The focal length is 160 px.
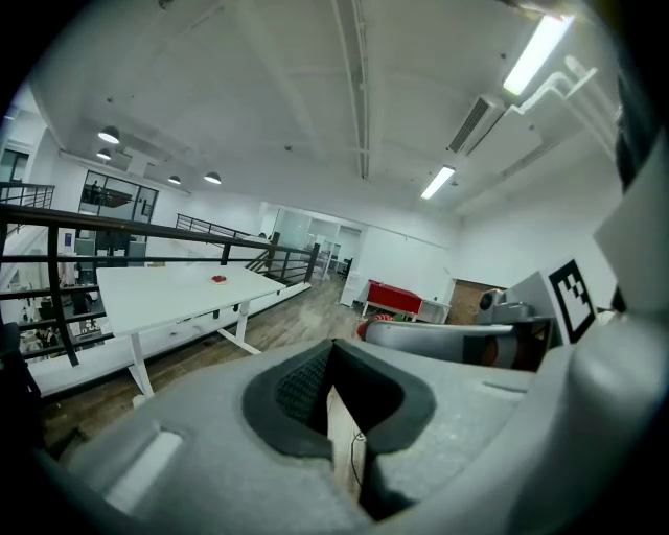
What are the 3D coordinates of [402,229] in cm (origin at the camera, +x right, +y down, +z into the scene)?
(184.5, -94.3, 397.8)

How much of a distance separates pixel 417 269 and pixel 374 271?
3.829 feet

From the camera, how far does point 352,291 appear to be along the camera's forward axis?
3.810m

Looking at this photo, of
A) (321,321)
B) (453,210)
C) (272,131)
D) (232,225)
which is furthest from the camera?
(232,225)

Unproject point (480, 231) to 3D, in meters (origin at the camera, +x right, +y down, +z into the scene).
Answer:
(3.454, -0.781, 2.900)

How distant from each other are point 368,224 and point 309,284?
236.9cm

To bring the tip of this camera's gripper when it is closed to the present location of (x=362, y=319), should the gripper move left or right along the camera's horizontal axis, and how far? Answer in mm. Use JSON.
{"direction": "right", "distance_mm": 590}

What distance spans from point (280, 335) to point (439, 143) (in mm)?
3888

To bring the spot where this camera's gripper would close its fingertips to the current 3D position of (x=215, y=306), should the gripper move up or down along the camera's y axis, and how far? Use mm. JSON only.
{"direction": "down", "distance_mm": 151}

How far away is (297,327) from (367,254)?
108.45 inches

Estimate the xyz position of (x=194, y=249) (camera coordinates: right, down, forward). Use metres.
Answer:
(-5.887, -0.646, 5.399)

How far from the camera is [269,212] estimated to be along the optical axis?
5.502 m

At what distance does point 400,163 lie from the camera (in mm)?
3043

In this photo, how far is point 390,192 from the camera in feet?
13.076

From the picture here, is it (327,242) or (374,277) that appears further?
(327,242)

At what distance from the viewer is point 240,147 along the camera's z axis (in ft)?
12.357

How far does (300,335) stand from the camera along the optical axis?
198.0cm

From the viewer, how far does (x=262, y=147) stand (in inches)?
147.51

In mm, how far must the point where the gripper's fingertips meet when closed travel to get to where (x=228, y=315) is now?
2111

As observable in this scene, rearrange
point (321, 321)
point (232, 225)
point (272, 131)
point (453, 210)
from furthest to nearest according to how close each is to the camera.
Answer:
1. point (232, 225)
2. point (453, 210)
3. point (272, 131)
4. point (321, 321)

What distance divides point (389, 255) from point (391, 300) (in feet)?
4.294

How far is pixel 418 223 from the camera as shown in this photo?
12.765ft

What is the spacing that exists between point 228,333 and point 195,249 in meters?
6.311

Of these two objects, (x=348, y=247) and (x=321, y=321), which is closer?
(x=321, y=321)

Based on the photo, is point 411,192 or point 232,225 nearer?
point 411,192

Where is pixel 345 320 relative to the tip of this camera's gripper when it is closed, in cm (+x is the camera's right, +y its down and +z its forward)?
(21.2, 102.9, 283.6)

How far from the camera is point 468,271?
3.063 meters
